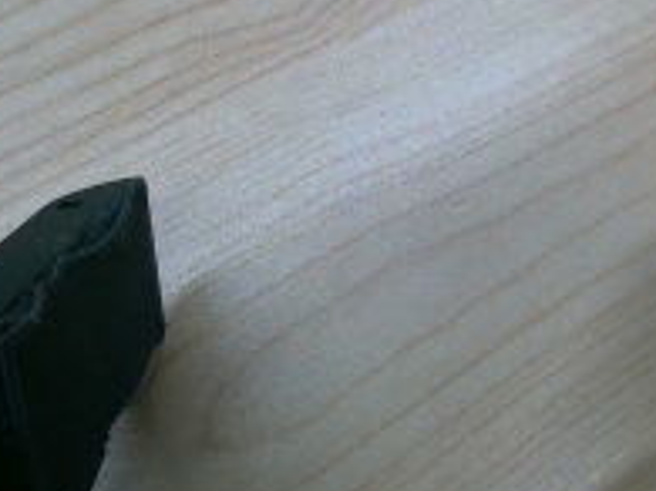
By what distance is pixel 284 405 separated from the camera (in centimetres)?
10.3

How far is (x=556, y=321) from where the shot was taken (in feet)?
0.34

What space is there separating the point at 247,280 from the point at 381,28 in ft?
0.16

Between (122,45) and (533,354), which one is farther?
(122,45)

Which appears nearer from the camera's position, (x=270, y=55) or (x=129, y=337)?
(x=129, y=337)

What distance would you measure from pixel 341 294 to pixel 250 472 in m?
0.03

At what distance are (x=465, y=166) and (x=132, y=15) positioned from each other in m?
0.06

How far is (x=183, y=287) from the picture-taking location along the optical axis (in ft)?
0.36

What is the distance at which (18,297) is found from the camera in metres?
0.07

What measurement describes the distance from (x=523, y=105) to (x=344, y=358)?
51mm

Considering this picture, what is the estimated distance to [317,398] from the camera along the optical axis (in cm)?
10.3

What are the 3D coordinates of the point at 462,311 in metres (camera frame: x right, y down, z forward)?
(0.020, 0.010, 0.106)

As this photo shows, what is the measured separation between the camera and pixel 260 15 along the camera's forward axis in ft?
0.42

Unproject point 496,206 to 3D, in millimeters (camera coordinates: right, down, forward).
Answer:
(26, -6, 112)

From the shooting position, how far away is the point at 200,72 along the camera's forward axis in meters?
0.12

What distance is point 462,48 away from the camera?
123 millimetres

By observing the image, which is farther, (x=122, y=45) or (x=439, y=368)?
(x=122, y=45)

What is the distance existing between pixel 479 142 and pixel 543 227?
0.68 inches

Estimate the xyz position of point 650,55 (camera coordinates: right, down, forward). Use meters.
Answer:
(0.055, -0.032, 0.120)

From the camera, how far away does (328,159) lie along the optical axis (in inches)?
4.60

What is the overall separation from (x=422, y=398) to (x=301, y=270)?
0.086ft
